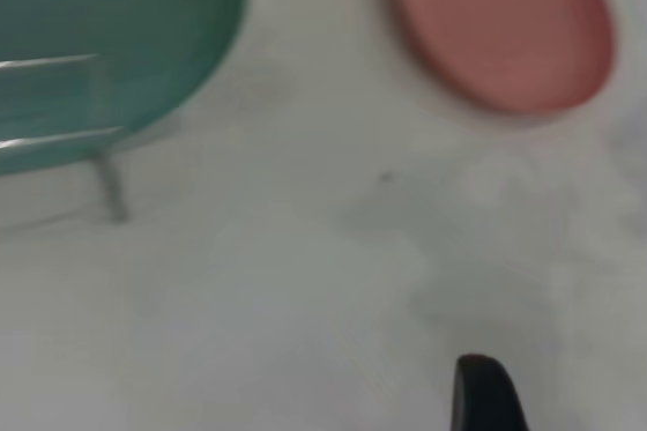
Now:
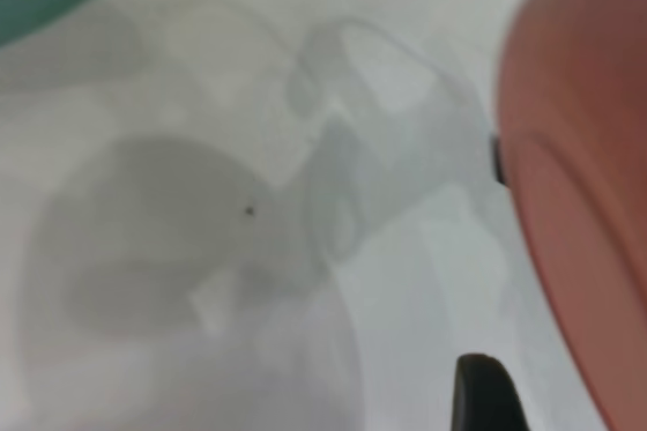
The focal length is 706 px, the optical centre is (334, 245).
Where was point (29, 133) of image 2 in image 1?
[204, 257]
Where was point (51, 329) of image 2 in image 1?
[231, 365]
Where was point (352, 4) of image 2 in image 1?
[400, 127]
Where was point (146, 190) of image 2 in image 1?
[275, 276]
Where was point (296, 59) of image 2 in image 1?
[363, 174]
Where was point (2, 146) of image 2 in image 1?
[191, 266]
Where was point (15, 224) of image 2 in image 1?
[203, 308]
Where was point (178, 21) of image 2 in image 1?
[280, 173]
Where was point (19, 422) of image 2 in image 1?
[221, 419]
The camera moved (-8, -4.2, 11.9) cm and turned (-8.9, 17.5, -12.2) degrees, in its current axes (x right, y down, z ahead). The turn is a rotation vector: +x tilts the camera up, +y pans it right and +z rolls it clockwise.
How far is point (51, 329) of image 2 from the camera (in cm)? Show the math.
Match in image 1: (231, 365)
Lens distortion: small
Corrected for the turn = (231, 365) rotated by (8.9, -17.5, 12.2) degrees = (-17, 210)
Disparity in y = 210 - 329 = -119 px
Pixels from centre = 210 - 245 = -35 px
Depth = (focal length × move down - pixels from centre × move ahead) / disparity = (706 × (-4.2) - (-35) × 11.9) / (-119) = (-2965.2 - (-416.5)) / (-119) = -2548.7 / (-119) = 21.4 cm
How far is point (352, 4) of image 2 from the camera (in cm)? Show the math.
Match in image 1: (400, 127)
Lens distortion: small
Corrected for the turn = (400, 127) rotated by (8.9, -17.5, 12.2) degrees = (219, 2)
Disparity in x = 219 - 352 = -133 px
Pixels from centre = 219 - 334 = -115 px
Depth = (focal length × move right - pixels from centre × move ahead) / disparity = (706 × (-8) - (-115) × 11.9) / (-133) = (-5648 - (-1368.5)) / (-133) = -4279.5 / (-133) = 32.2 cm
